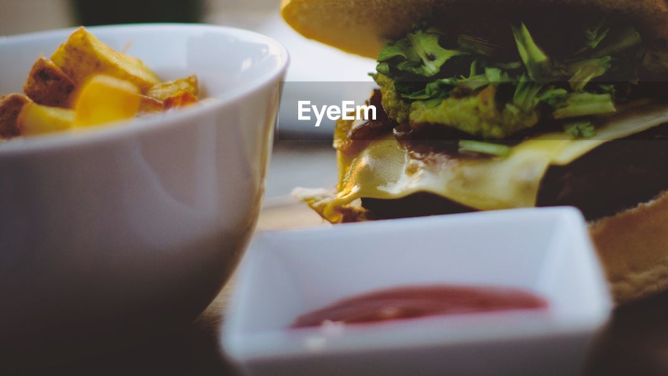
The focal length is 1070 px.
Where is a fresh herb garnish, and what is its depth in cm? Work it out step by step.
Position in the image: (517, 71)
Edge pixels: (378, 66), (656, 58)
Span in pixels = √((656 - 378)² + (66 - 58)²) = 278 px
Actual span ≈ 7.5 cm
Distance from the camera = focal length · actual span / span in pixels = 1070 · 7.5 / 278 = 28.9 cm
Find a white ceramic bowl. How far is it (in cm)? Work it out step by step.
Position in the image: (423, 261)
Edge pixels: (228, 312), (604, 284)
Span in pixels = √((604 - 228)² + (312 - 284)²) = 377 px
Actual span ≈ 7.9 cm
Distance from the camera = focal length · actual span / span in pixels = 1070 · 7.9 / 377 = 22.4 cm
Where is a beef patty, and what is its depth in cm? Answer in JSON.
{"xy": [596, 173], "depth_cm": 27.6}
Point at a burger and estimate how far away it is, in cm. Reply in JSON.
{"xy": [523, 73], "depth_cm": 28.5}
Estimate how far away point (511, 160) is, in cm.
27.4
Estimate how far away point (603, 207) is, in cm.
28.0
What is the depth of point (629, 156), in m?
0.281
